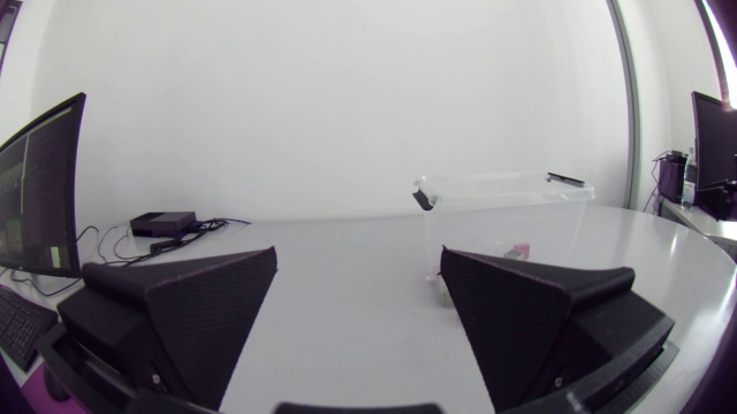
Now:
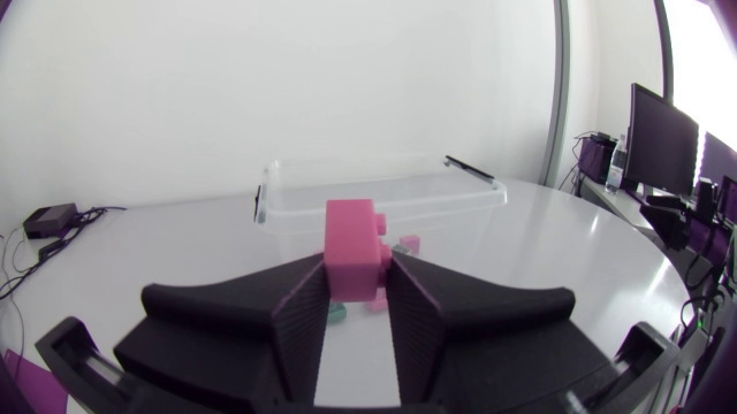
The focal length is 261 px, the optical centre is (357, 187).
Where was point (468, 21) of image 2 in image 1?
[548, 59]
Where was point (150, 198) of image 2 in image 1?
[276, 216]
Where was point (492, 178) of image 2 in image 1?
[583, 183]
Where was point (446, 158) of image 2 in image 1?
[548, 174]
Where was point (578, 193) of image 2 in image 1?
[659, 215]
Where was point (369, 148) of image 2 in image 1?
[477, 180]
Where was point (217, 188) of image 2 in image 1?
[343, 211]
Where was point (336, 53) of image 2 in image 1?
[447, 96]
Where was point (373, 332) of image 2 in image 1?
hidden
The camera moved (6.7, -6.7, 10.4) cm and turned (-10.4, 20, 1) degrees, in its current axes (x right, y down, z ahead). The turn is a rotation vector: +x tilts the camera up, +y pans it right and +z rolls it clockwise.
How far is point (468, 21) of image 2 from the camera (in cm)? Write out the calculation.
Same point in image 1: (548, 59)
Lens distortion: too large to triangulate
Depth ≈ 73.9 cm
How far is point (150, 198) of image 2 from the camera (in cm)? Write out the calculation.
Same point in image 1: (276, 216)
Lens distortion: too large to triangulate
Depth ≈ 57.3 cm
